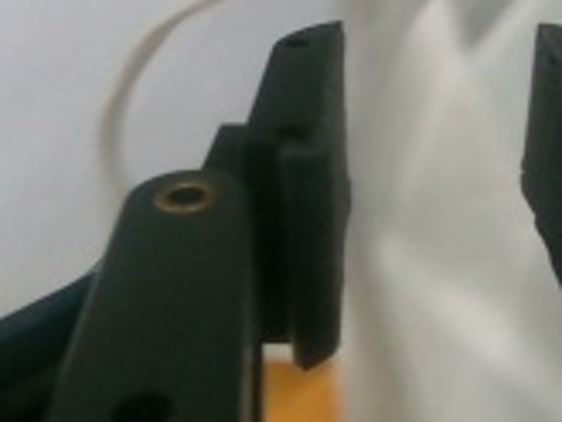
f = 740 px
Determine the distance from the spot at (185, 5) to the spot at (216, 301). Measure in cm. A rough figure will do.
19
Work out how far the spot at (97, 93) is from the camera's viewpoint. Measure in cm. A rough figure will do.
23
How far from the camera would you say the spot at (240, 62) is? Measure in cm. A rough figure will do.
24
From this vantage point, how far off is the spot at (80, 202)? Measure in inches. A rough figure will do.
9
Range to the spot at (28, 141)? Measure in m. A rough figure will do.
0.23
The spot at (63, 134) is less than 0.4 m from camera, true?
Yep.
